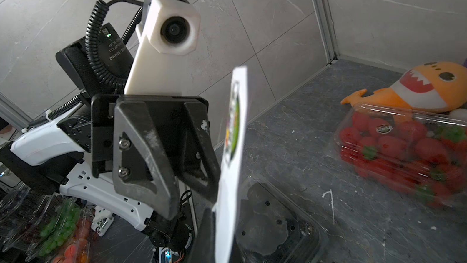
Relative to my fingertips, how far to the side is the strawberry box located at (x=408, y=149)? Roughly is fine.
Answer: Right 35 cm
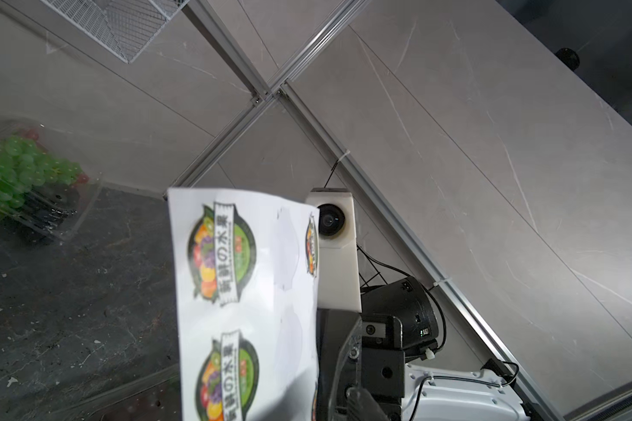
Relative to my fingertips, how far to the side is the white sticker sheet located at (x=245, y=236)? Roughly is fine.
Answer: Left 1 cm
